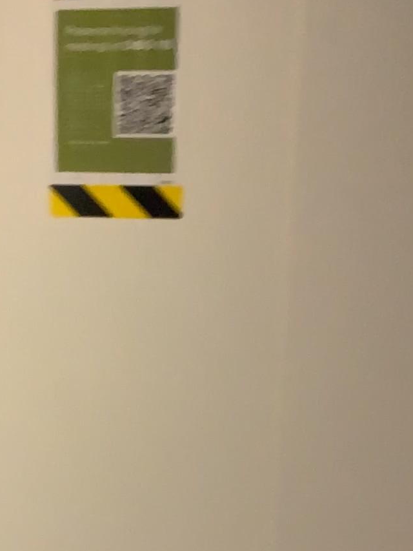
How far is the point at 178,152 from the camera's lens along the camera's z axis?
5.12 ft

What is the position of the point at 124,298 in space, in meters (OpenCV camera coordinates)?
(-0.13, 0.03, 1.60)

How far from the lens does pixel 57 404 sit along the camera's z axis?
1.64 metres

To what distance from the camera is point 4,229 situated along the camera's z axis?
1621mm

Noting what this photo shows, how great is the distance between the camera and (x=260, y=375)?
158cm

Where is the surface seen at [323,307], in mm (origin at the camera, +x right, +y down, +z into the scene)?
(171, 48, 1549)

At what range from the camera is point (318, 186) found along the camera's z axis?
1528 mm

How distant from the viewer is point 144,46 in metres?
1.55

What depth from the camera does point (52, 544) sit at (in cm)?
168

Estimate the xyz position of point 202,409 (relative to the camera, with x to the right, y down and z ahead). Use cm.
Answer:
(-1, 21, 160)

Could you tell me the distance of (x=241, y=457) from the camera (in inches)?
63.1

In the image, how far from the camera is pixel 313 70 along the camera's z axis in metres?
1.51
